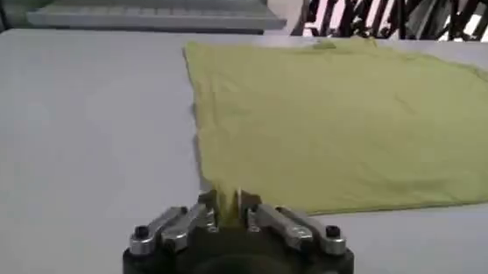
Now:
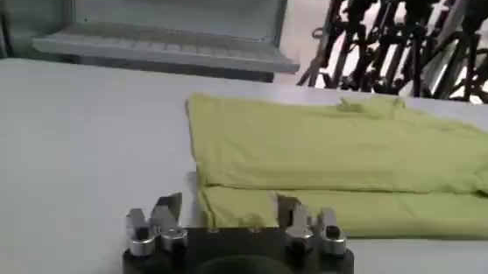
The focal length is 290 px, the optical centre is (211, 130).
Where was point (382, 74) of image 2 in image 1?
[368, 25]
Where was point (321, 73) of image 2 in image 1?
[309, 28]
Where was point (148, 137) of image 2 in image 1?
[152, 82]
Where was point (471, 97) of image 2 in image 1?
[455, 40]
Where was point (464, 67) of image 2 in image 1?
[448, 12]
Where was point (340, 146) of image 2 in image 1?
[316, 80]
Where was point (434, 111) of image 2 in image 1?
[405, 47]
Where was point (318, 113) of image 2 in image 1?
[299, 56]
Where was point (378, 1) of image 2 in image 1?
out of view
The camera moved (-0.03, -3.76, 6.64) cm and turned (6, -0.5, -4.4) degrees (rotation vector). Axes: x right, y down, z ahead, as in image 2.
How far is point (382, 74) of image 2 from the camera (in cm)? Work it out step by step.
In image 1: (368, 25)
Lens distortion: small
With the camera's turn undone = (368, 25) rotated by (-6, 0.5, 4.4) degrees = (373, 70)
Disparity in x = 373 - 382 = -9 px, too small to triangulate
Depth ≈ 126.3 cm
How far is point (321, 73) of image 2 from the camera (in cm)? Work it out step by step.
In image 1: (309, 28)
Lens distortion: small
With the camera's turn undone = (309, 28) rotated by (-6, 0.5, 4.4) degrees = (315, 68)
Disparity in x = 315 - 321 = -6 px, too small to triangulate
Depth ≈ 135.6 cm
